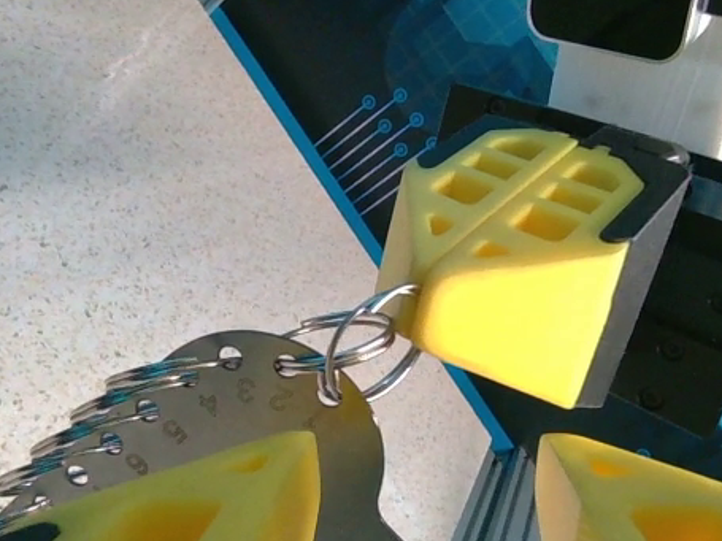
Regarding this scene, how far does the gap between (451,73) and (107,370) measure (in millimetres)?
520

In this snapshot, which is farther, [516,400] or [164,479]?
[516,400]

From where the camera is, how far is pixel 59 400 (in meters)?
0.36

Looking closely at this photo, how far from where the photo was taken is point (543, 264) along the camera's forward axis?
0.344ft

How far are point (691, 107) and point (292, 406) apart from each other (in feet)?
0.41

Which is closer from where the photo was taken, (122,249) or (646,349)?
(646,349)

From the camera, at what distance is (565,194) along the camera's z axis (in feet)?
0.41

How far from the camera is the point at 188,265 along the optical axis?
50.3 cm

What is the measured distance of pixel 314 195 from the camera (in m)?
0.73

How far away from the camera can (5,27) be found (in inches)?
19.17

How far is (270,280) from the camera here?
1.893ft

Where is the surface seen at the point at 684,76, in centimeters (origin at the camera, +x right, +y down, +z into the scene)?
(8.5, -5.1, 15.1)

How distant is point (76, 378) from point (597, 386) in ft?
1.10

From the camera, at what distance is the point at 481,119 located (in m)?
0.15

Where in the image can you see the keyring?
(237, 395)

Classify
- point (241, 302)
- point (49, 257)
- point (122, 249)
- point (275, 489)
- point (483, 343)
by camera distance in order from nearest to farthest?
point (275, 489) → point (483, 343) → point (49, 257) → point (122, 249) → point (241, 302)

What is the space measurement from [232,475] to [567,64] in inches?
5.59

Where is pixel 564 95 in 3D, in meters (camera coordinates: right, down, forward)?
(0.059, -0.050, 0.172)
